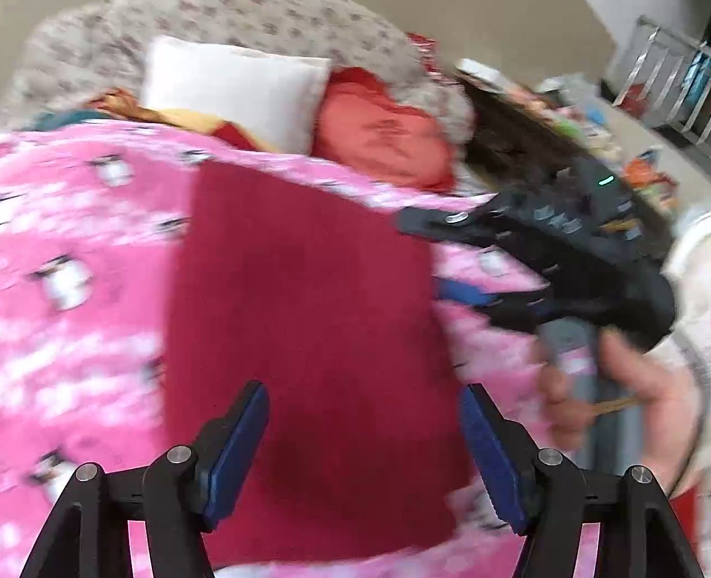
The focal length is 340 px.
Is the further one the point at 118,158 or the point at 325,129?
the point at 325,129

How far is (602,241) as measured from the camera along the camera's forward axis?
0.134 m

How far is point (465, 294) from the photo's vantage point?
24.8 centimetres

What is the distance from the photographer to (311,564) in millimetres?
150

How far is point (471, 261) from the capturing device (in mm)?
422

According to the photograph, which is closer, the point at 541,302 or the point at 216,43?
the point at 541,302

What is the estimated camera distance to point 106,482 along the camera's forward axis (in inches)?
2.32

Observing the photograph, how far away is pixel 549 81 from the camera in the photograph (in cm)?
127.2

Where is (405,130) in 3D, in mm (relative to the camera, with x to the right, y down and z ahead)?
(121, -398, 784)

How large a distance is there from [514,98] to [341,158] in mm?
833

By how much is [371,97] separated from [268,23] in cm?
33.0

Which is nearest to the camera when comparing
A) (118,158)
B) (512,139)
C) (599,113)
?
(118,158)

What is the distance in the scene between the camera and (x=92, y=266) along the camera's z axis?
18.3cm

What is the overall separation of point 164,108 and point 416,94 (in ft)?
2.244

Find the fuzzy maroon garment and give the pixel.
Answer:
(306, 343)

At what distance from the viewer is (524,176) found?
1016 millimetres

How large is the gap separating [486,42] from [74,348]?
5.289 feet

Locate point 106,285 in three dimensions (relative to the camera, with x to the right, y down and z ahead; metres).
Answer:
(-0.166, -0.005, 0.184)
